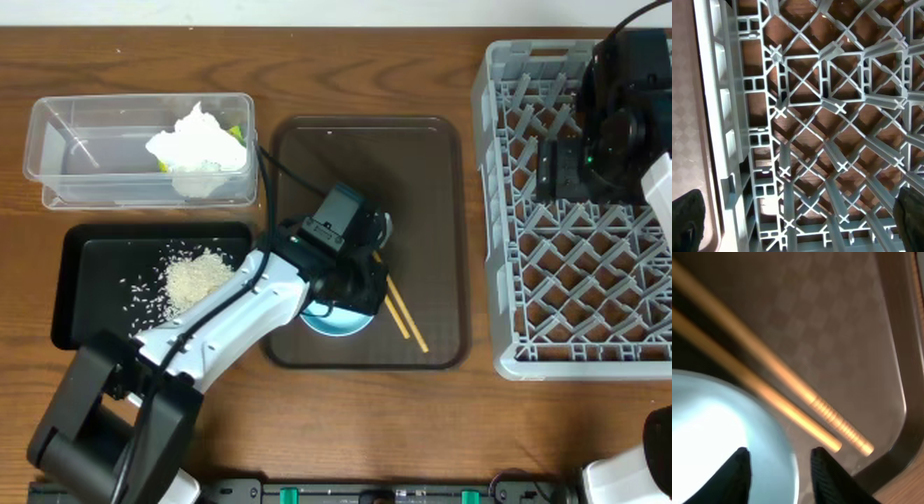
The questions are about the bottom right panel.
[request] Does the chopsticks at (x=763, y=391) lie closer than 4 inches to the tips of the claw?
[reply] Yes
